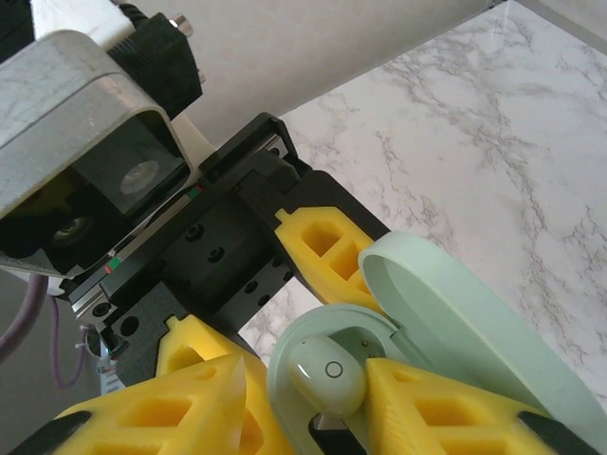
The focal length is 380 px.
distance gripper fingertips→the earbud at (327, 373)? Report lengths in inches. 0.3 inches
